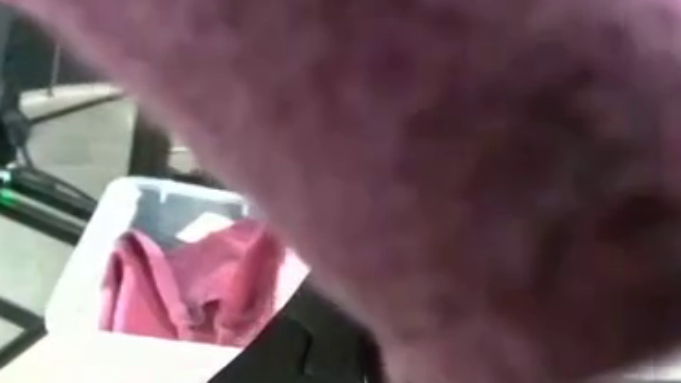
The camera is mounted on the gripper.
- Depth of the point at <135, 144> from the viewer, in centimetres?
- 65.9 centimetres.
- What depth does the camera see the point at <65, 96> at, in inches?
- 143.3 inches.
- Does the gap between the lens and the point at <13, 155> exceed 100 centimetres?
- No.
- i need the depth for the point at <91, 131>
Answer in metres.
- 3.254 metres.
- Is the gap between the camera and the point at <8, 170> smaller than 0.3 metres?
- No.
